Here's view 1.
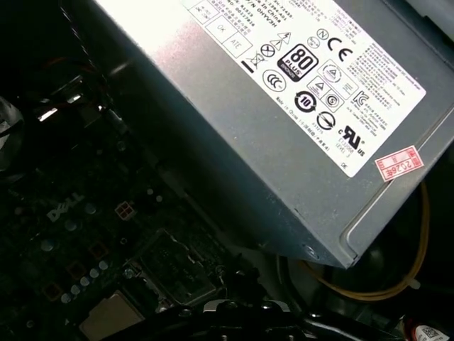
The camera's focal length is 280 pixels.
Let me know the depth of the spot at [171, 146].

0.151 m

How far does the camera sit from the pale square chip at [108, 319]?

0.185 m

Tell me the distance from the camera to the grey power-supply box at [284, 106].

0.084 m

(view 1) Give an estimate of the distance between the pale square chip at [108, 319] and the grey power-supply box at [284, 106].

0.182 m

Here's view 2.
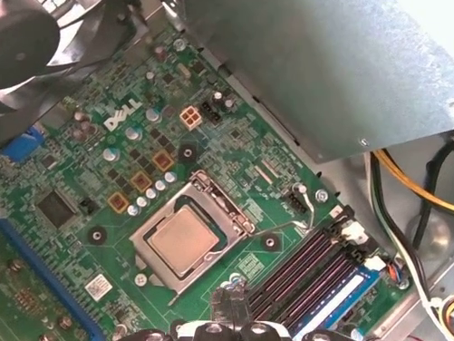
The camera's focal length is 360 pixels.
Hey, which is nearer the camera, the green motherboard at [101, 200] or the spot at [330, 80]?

the spot at [330, 80]

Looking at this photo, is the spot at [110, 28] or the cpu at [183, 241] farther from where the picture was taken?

the cpu at [183, 241]

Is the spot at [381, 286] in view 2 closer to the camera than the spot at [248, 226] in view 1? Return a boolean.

false

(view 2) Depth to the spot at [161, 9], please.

0.210 m

